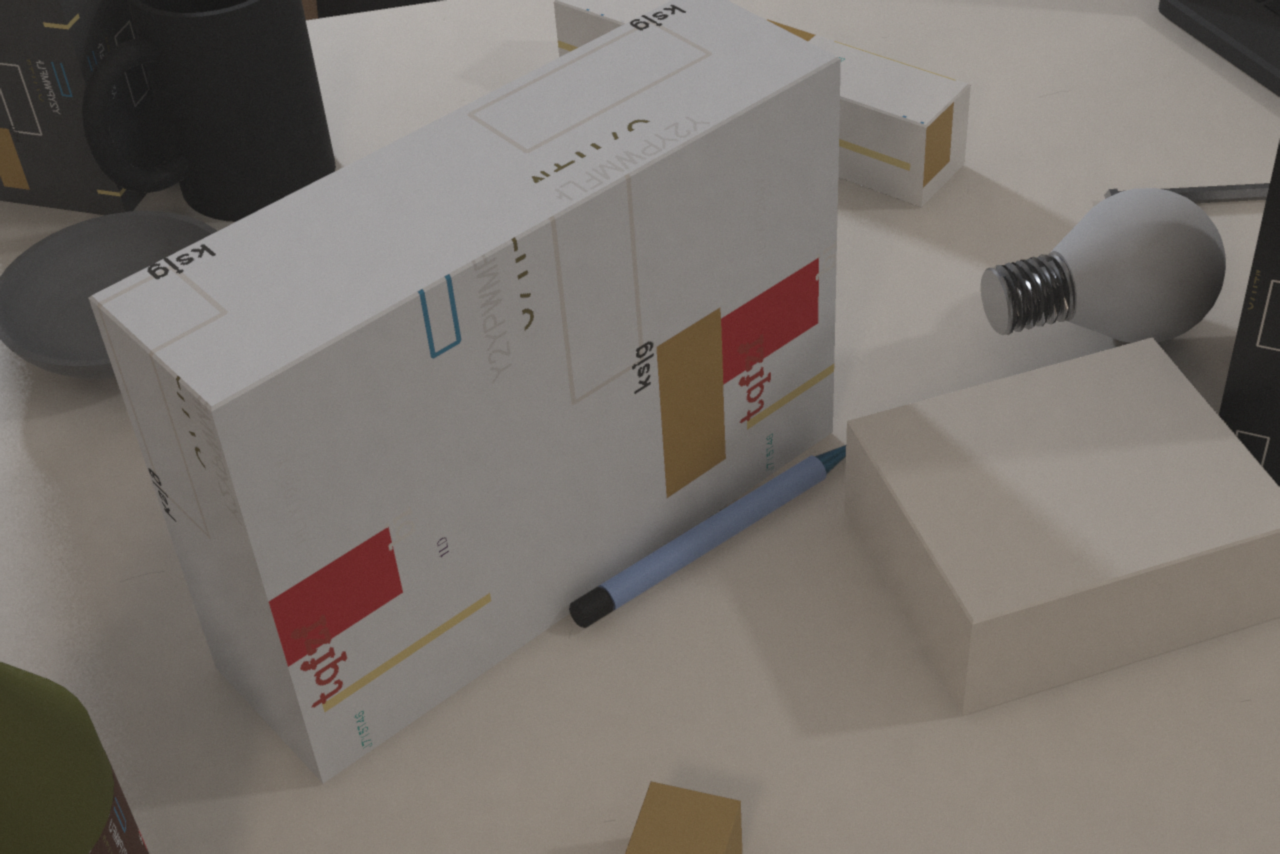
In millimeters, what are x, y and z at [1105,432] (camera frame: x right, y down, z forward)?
(149, 2, 579)

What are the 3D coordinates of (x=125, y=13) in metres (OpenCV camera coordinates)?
(-0.211, -0.169, 0.743)

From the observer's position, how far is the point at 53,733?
1.364 ft

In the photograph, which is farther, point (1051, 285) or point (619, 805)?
point (1051, 285)

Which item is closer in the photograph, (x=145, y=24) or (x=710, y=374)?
(x=710, y=374)

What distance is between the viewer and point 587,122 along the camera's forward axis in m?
0.525

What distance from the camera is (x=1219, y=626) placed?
56.9 cm

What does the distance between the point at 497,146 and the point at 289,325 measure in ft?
0.297

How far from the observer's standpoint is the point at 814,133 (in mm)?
553

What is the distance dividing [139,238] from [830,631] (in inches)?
13.12

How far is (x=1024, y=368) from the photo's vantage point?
2.195 ft

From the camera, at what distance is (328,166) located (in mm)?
776

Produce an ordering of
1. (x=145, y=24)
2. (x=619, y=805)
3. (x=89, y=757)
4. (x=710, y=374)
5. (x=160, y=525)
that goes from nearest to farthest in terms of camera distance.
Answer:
(x=89, y=757) < (x=619, y=805) < (x=710, y=374) < (x=160, y=525) < (x=145, y=24)

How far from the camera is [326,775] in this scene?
55.0 centimetres

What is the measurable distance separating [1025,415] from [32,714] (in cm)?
32.3

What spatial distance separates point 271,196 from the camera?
757 millimetres

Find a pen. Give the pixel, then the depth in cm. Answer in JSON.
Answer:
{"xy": [703, 538], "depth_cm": 60.5}

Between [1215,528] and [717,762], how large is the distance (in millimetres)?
166
